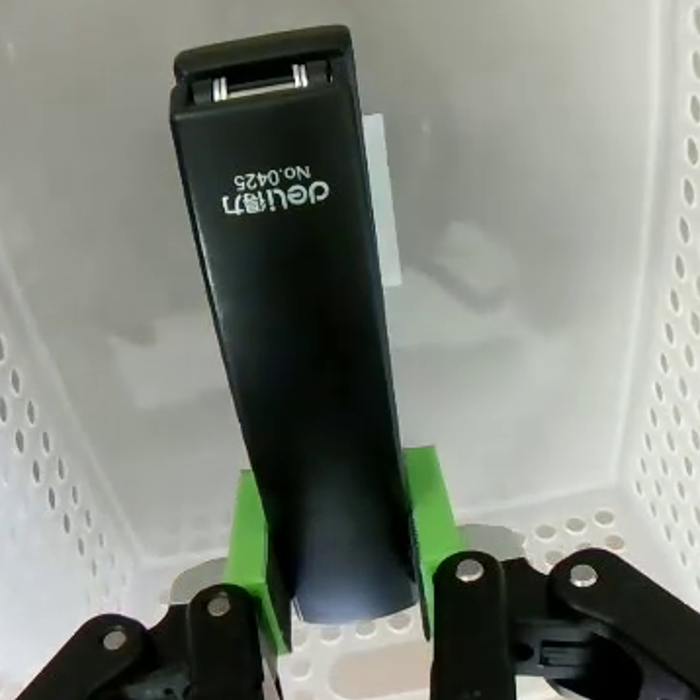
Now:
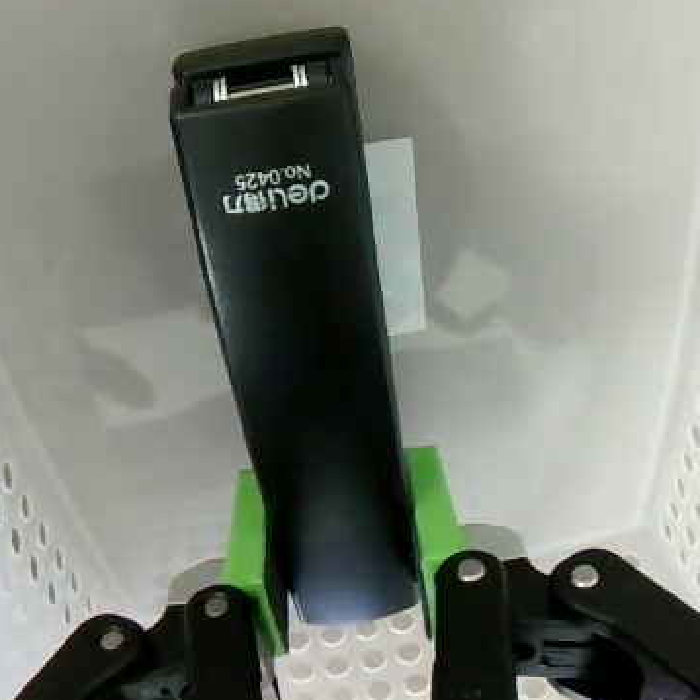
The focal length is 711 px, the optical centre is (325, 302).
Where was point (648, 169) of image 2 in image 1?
[597, 141]
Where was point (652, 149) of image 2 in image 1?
[600, 124]
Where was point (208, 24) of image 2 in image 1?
[207, 19]
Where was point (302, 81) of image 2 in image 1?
on the gripper
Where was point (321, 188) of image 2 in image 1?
moved
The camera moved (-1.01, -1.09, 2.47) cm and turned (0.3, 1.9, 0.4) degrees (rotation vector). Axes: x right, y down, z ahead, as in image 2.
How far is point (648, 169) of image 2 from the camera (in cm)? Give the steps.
In image 1: (597, 141)
Lens distortion: too large to triangulate
Depth ~ 15.5 cm
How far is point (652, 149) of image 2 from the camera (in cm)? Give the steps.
In image 1: (600, 124)
Lens distortion: too large to triangulate
Depth ~ 15.2 cm
